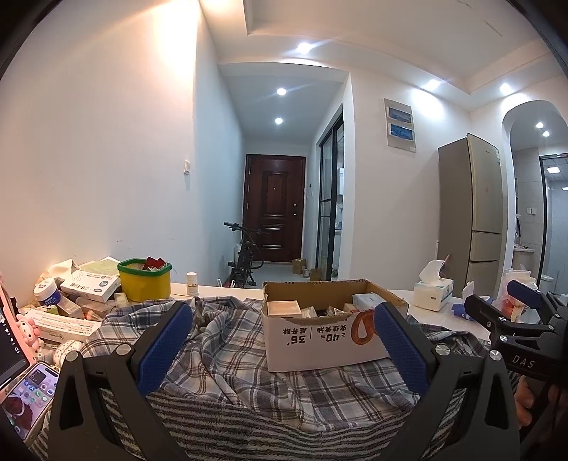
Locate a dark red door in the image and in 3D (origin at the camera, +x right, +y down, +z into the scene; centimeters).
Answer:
[274, 209], at (-17.9, -60.4, 430.2)

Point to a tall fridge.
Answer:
[472, 216]

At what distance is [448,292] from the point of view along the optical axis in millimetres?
487

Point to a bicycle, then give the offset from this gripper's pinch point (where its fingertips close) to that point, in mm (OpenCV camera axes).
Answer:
(245,258), offset (-452, 192, 2429)

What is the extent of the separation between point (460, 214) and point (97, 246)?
2.356 m

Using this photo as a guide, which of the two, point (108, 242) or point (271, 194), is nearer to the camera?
point (108, 242)

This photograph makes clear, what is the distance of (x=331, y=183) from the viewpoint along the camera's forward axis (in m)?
2.708

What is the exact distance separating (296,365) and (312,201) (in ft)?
11.878

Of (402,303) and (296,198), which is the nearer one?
(402,303)

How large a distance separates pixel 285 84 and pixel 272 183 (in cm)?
237.5

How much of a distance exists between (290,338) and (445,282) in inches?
20.09

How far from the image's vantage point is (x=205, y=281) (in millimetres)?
1917

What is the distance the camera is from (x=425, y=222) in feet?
5.632

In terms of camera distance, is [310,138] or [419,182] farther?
[310,138]

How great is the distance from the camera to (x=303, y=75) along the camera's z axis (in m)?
1.739

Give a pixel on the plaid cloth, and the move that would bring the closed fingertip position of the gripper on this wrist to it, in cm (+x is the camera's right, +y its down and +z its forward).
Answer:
(227, 358), offset (-8.6, 14.8, 16.2)

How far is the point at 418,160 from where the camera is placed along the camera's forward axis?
5.430 ft

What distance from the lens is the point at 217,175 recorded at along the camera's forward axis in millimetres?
2191

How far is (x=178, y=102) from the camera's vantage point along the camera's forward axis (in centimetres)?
101.5

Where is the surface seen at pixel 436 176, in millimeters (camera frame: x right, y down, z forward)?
(1486, -618, 1678)

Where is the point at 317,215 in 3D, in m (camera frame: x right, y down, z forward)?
(0.545, -0.382, 3.473)
